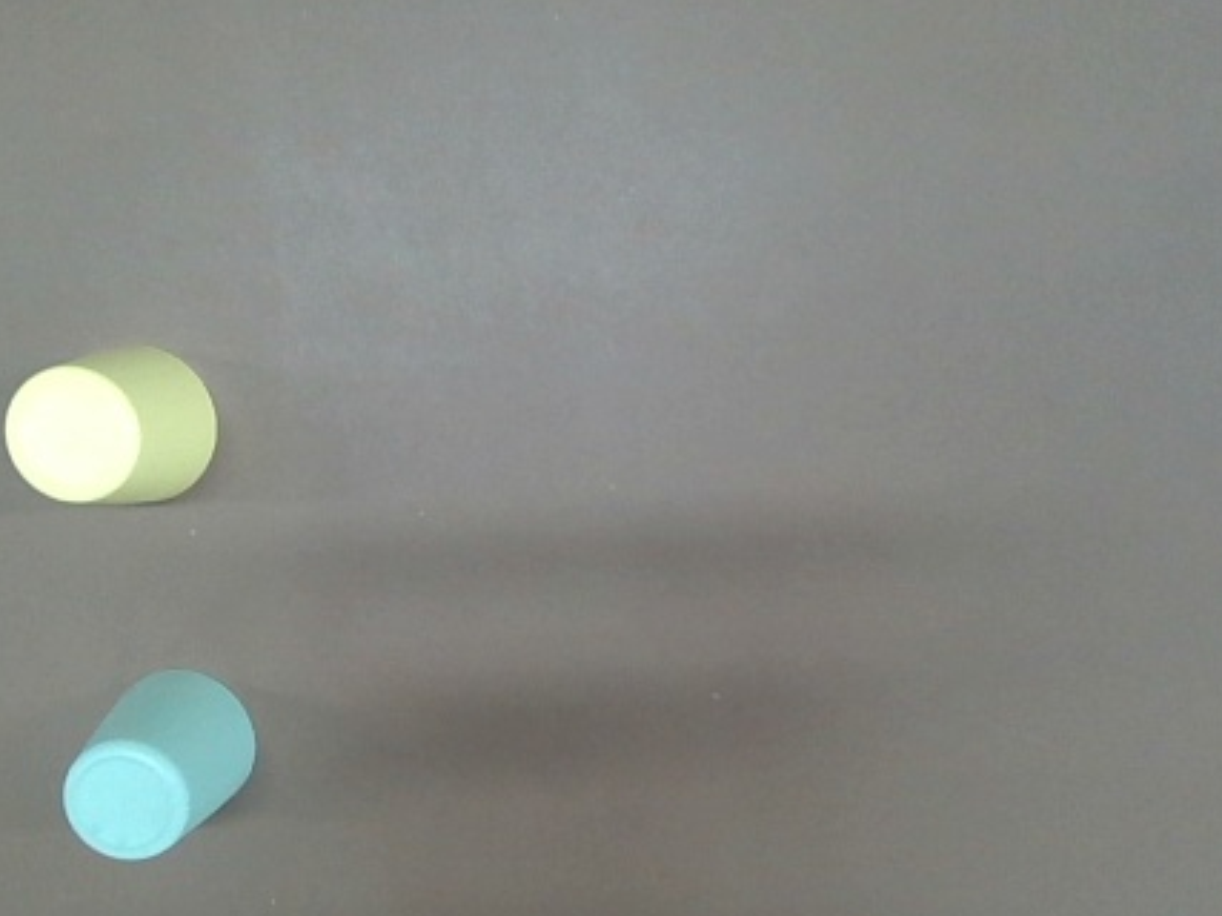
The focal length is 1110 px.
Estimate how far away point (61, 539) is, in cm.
54.9
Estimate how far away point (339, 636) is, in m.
0.557
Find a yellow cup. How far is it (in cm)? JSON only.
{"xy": [115, 425], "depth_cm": 45.8}
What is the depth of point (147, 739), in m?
0.492
